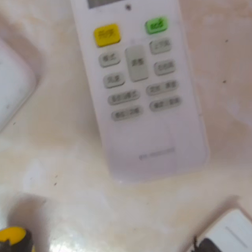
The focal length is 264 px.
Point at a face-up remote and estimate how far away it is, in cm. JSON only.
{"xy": [132, 41], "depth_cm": 13.8}
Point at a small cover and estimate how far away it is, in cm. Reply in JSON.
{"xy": [238, 240], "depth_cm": 15.4}
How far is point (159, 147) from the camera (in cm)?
13.9
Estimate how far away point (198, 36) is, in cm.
15.2
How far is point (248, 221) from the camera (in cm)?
15.4
